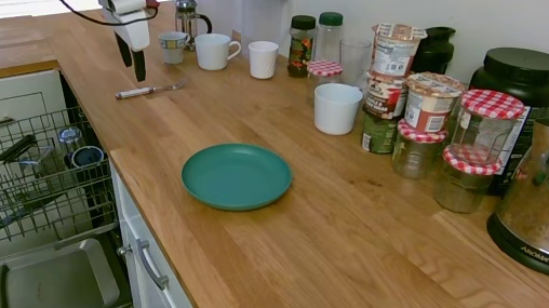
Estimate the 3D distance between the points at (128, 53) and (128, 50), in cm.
0.8
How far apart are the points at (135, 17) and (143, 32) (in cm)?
3.3
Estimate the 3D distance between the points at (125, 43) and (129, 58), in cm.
4.0
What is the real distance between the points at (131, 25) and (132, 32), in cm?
1.5
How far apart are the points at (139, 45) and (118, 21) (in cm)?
8.7
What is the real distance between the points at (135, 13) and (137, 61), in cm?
11.9
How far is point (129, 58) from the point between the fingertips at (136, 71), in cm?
4.4
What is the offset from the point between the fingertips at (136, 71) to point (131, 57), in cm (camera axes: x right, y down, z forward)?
-1.7, -3.8, 1.7
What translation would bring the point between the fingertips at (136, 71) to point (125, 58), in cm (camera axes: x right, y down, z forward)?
-2.9, -3.4, 1.2
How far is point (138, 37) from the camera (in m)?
0.852
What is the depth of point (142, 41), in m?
0.859
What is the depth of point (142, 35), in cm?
85.3
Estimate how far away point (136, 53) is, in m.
0.912
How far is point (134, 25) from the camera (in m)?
0.837
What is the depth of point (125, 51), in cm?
100.4
